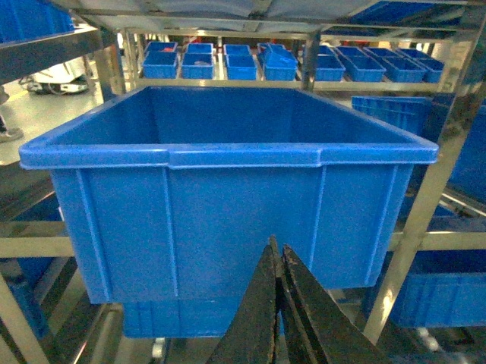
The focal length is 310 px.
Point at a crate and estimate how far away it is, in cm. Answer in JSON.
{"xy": [176, 180], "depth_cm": 25.4}
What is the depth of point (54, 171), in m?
0.24
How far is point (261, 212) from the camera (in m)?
0.28
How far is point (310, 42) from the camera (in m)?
0.96
